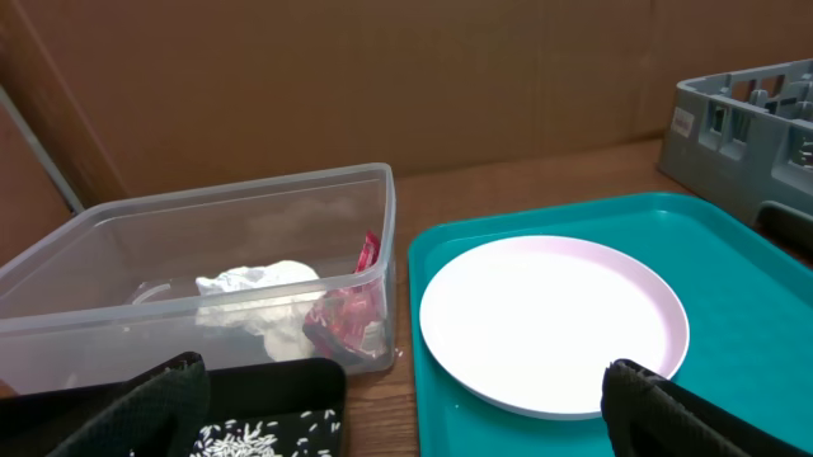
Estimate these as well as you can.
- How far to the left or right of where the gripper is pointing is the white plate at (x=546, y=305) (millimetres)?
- 112 millimetres right
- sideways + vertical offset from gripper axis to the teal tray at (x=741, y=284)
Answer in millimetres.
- 265 millimetres right, 110 millimetres down
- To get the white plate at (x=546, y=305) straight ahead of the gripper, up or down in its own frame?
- down
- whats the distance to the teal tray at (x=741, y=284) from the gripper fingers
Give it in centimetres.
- roughly 35.1 centimetres
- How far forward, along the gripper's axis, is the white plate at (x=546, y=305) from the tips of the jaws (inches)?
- roughly 7.9 inches
